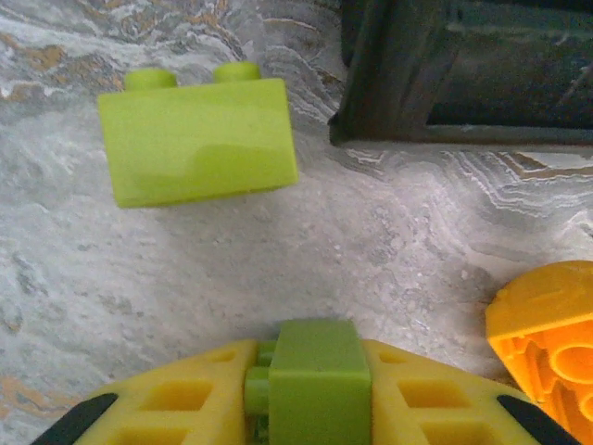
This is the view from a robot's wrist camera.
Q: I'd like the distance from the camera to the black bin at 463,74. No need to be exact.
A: I'd estimate 0.06 metres.
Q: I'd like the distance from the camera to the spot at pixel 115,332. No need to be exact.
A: I'd estimate 0.09 metres.
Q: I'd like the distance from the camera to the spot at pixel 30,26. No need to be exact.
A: I'd estimate 0.08 metres.
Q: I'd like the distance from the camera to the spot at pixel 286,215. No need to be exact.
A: I'd estimate 0.10 metres.
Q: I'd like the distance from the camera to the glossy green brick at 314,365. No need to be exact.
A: I'd estimate 0.07 metres.
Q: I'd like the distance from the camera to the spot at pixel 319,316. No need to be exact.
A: I'd estimate 0.10 metres.
